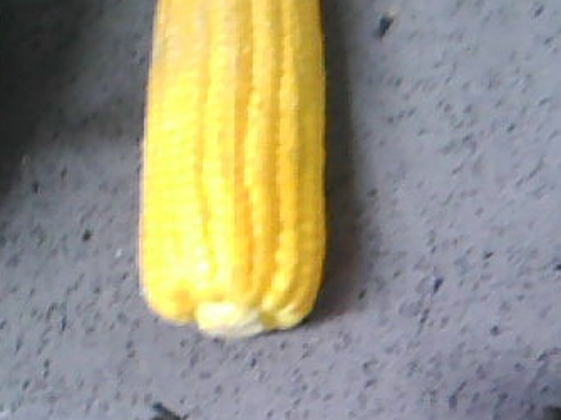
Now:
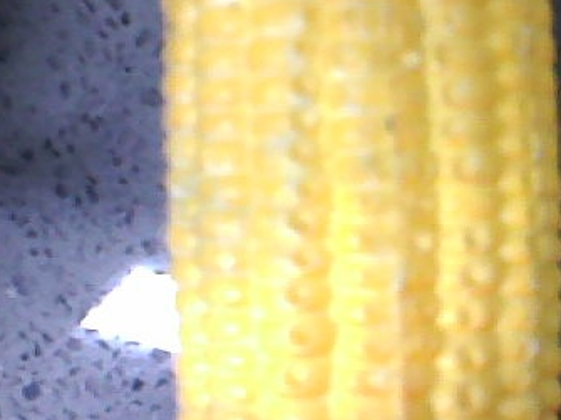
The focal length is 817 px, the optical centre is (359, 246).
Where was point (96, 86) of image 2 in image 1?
[120, 84]
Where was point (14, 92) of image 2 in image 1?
[78, 94]
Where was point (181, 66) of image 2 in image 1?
[159, 7]
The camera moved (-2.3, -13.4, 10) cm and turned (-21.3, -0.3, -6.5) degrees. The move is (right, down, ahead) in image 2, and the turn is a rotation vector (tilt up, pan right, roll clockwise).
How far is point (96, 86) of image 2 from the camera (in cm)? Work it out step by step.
In image 1: (120, 84)
Lens distortion: small
With the camera's turn undone = (120, 84) rotated by (21.3, 0.3, 6.5) degrees = (127, -306)
Parallax in y = -306 - 86 = -392 px
Pixels from centre = -306 - 246 = -552 px
Depth = (focal length * move down - pixels from centre * move ahead) / parallax = (817 * (-13.4) - (-552) * 10) / (-392) = (-10947.8 - (-5520)) / (-392) = -5427.8 / (-392) = 13.8 cm
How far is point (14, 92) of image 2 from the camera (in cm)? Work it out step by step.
In image 1: (78, 94)
Lens distortion: small
With the camera's turn undone = (78, 94) rotated by (21.3, 0.3, 6.5) degrees = (78, -299)
Parallax in y = -299 - 92 = -391 px
Pixels from centre = -299 - 246 = -545 px
Depth = (focal length * move down - pixels from centre * move ahead) / parallax = (817 * (-13.4) - (-545) * 10) / (-391) = (-10947.8 - (-5450)) / (-391) = -5497.8 / (-391) = 14.1 cm
